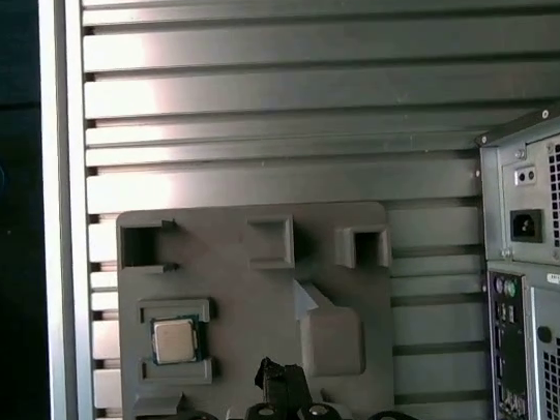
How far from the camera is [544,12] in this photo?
35.6 centimetres

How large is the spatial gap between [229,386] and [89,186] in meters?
0.199

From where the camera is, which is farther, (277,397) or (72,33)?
(72,33)

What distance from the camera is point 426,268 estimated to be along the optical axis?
34.0 cm

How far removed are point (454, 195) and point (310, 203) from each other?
12.0 centimetres

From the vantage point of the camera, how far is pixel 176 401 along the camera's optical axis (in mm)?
307

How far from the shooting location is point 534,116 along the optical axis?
0.272 metres

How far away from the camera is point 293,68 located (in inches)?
13.68

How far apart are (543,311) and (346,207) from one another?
0.495ft

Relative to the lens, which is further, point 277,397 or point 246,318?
point 246,318

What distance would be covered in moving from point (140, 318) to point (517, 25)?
392 millimetres

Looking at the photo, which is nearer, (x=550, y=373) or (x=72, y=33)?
(x=550, y=373)

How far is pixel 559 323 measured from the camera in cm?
25.4

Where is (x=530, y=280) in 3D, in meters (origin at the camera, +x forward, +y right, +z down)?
(0.278, 0.168, 0.048)

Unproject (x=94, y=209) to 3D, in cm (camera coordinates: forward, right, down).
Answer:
(33.1, -15.3, 0.0)

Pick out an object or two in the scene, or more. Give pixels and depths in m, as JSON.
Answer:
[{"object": "slatted bench", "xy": [271, 90], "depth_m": 0.343}, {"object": "grey fixture plate", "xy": [261, 266], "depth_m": 0.289}]

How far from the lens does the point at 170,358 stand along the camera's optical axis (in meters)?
0.307

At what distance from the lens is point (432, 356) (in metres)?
0.336
